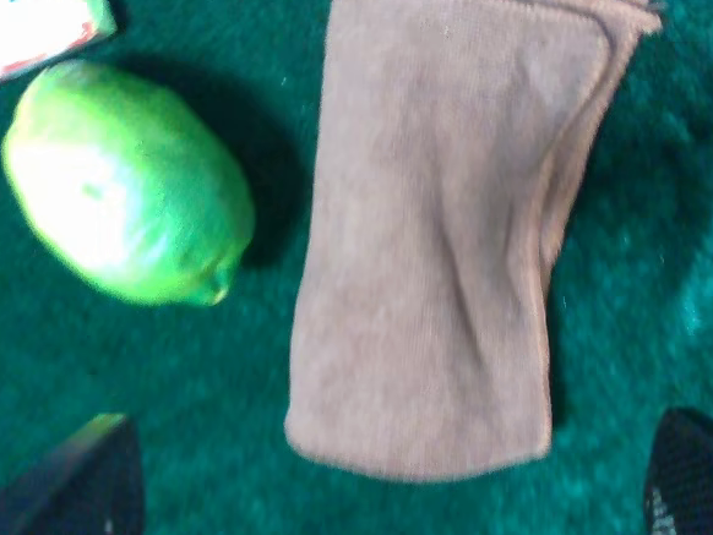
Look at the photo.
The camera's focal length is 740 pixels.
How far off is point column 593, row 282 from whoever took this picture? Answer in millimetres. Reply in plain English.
Seen from the camera, point column 593, row 282 lies at a depth of 268 mm.
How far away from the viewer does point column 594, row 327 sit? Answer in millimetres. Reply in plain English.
Point column 594, row 327 appears at a camera distance of 272 mm.
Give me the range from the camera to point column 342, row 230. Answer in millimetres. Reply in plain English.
Relative to the camera, point column 342, row 230 sits at a depth of 240 mm.
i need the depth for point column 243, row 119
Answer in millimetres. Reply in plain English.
The picture puts point column 243, row 119 at a depth of 266 mm.
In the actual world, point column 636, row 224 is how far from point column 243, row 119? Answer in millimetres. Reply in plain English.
Measured point to point, point column 636, row 224 and point column 243, row 119 are 143 mm apart.
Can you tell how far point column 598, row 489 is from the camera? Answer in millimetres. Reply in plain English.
Measured from the camera, point column 598, row 489 is 291 mm away.
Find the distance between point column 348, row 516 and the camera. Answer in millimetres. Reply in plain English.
From the lens, point column 348, row 516 is about 308 mm away.
